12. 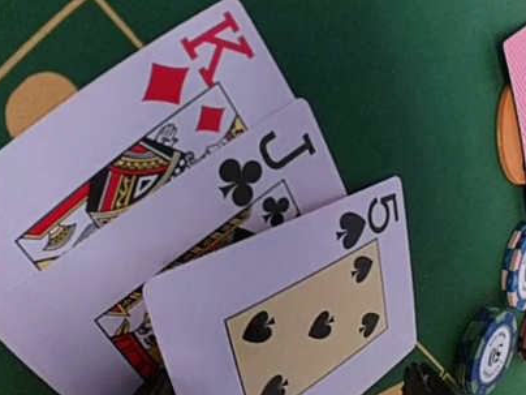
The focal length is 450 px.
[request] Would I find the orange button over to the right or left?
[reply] right
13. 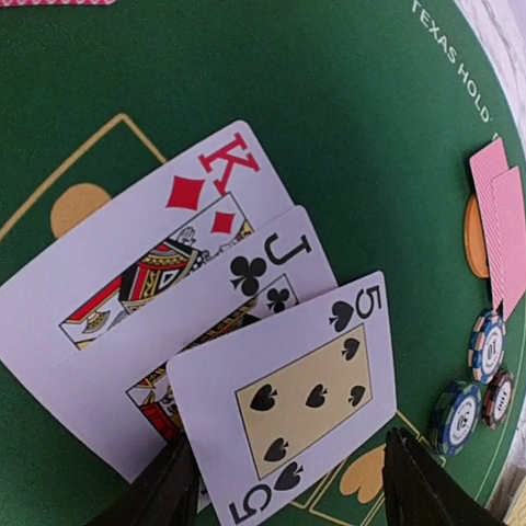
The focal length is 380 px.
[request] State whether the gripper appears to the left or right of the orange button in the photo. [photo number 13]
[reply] left
